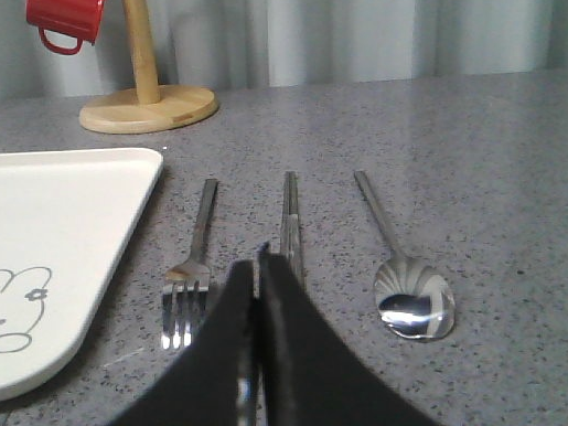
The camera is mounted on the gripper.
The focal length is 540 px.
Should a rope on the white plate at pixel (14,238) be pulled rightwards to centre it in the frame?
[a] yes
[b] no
a
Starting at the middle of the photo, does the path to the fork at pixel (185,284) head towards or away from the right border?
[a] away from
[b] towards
a
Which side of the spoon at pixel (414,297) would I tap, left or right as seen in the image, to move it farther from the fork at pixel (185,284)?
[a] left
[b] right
a
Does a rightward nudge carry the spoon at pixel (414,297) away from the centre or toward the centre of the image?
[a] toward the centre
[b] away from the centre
b
